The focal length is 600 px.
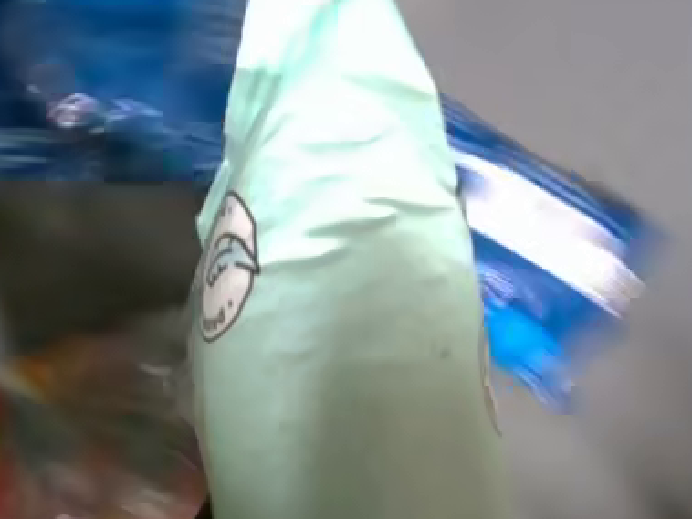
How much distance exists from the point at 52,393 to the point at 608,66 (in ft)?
0.561

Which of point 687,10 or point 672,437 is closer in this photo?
point 687,10

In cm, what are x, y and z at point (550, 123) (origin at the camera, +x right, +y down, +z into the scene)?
(5.7, -3.8, 16.8)

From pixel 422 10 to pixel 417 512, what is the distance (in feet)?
0.411

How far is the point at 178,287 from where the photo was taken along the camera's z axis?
0.149 meters

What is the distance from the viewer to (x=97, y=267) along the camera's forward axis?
0.475 feet

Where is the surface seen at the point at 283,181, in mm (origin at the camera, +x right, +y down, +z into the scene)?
(-10, -12, 95)

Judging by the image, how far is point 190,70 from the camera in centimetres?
14.1

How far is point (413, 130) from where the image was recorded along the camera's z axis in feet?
0.337

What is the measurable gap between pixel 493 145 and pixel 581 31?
0.040 m

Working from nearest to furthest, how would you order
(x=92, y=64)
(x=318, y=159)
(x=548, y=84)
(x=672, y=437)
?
(x=318, y=159), (x=92, y=64), (x=548, y=84), (x=672, y=437)

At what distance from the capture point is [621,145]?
17.5 centimetres

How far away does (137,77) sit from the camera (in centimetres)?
13.9

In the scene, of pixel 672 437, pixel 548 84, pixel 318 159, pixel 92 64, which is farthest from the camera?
pixel 672 437

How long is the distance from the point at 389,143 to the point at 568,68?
9.1 centimetres

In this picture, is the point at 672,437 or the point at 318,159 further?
the point at 672,437

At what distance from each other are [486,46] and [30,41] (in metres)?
0.112

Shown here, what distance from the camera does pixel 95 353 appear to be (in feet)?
0.472

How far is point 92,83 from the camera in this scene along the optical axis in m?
0.137

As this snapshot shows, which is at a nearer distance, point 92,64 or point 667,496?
point 92,64

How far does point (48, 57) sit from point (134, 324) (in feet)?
0.213

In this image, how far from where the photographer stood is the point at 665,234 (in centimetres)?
18.6

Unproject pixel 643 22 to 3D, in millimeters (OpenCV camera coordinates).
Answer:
(84, -66, 168)
